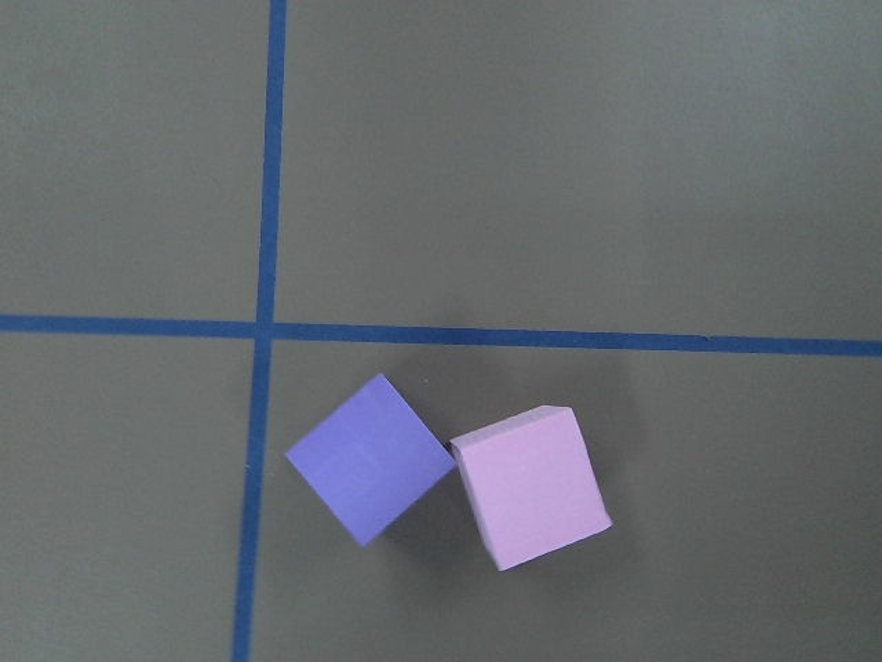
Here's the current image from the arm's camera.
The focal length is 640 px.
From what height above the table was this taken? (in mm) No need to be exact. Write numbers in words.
Three hundred fifty-four millimetres

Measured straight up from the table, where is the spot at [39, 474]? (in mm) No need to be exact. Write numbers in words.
Zero millimetres

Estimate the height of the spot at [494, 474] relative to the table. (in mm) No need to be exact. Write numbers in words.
Seventy-two millimetres

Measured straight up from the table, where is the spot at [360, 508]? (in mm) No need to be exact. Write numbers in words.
Sixty-five millimetres

